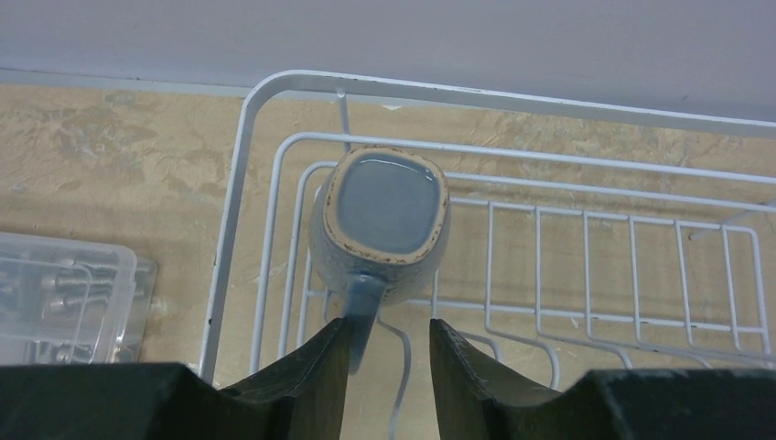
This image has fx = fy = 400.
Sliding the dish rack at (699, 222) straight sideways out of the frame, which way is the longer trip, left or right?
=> Left.
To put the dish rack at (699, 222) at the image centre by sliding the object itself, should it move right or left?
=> Left.
